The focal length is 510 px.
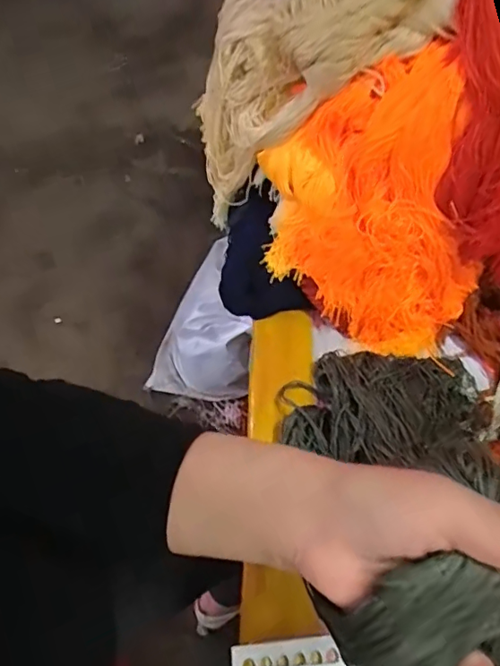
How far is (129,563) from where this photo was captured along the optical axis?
421 mm

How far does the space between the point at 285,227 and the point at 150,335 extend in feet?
2.66

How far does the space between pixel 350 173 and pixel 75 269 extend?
950 mm

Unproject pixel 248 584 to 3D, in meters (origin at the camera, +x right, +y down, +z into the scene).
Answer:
(-0.001, 0.211, 0.430)

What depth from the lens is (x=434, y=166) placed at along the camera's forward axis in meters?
0.47

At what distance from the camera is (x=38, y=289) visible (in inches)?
49.50

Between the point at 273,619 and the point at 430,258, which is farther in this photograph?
the point at 430,258

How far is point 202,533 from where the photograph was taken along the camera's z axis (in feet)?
0.88

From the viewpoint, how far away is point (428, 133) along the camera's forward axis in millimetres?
450

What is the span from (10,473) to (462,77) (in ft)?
1.57

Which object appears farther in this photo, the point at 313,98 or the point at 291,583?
the point at 313,98

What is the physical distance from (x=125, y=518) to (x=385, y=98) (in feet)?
1.40

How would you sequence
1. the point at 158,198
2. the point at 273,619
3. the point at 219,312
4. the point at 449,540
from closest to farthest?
the point at 449,540 → the point at 273,619 → the point at 219,312 → the point at 158,198

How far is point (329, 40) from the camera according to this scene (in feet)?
1.46

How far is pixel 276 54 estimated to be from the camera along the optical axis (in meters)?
0.51

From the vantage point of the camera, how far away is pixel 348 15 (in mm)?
454

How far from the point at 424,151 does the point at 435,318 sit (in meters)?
0.19

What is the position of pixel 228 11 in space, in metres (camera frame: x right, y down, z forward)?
(-0.025, -0.374, 0.595)

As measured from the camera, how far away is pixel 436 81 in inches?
17.52

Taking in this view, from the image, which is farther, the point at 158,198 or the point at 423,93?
the point at 158,198

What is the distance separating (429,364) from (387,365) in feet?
0.18

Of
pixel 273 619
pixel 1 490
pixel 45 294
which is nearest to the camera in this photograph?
pixel 1 490

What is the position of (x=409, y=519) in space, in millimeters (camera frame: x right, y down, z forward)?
(65, 77, 211)
